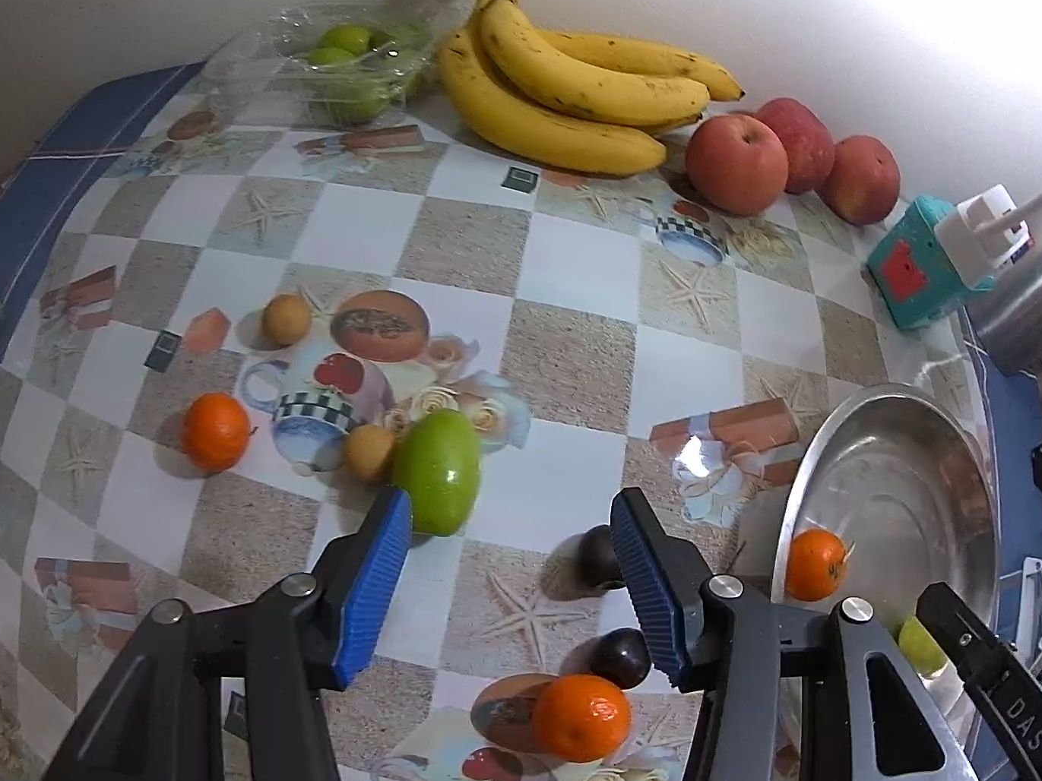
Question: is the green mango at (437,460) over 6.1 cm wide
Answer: No.

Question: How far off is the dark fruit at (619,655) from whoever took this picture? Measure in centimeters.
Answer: 16.0 cm.

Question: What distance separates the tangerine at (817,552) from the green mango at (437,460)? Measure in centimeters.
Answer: 17.9 cm.

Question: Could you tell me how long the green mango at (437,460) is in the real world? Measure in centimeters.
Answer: 5.0 cm.

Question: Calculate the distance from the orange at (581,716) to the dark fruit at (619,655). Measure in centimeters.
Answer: 3.1 cm.

